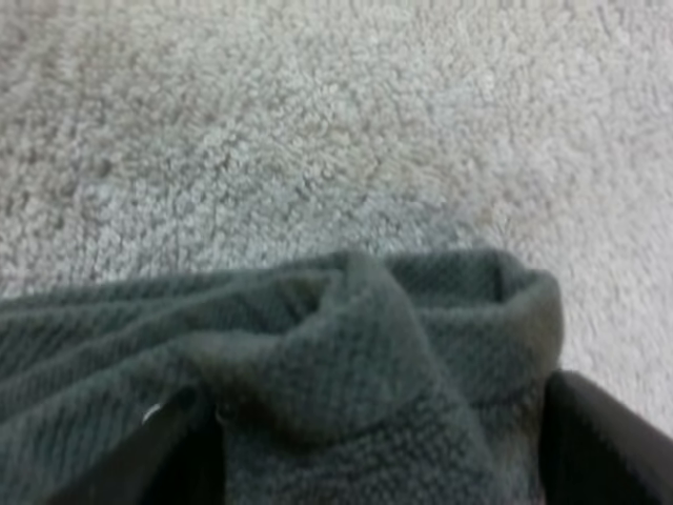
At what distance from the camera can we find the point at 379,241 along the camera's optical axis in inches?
5.32

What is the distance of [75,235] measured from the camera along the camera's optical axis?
125 millimetres

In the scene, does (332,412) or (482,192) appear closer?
(332,412)

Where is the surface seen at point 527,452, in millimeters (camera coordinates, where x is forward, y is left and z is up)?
(104, -28, -30)

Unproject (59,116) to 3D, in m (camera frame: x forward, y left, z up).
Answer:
(0.118, 0.053, 0.027)

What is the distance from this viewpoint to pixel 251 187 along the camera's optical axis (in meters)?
0.129

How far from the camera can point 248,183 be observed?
0.129 meters

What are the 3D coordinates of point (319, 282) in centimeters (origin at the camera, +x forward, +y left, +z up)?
(11.5, 0.6, -0.3)

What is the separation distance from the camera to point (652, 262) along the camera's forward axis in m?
0.143

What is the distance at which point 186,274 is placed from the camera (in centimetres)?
12.9

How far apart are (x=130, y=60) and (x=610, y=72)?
0.095 meters

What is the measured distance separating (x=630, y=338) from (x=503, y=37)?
2.84 inches

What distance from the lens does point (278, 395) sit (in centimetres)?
9.7

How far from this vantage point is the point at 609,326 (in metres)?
0.145

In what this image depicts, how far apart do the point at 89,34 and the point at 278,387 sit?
0.072m

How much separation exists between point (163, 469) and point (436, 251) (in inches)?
2.83

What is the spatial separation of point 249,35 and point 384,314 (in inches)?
2.39

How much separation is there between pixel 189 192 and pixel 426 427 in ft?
0.215

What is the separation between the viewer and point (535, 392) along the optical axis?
0.104 m

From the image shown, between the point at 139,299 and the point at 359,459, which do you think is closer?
the point at 359,459

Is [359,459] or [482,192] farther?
[482,192]
